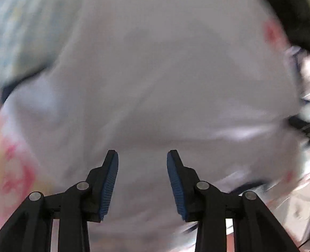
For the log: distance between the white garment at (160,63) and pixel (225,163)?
6.2in

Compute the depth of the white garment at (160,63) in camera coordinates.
7.6in

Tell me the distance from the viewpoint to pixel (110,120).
6.6in

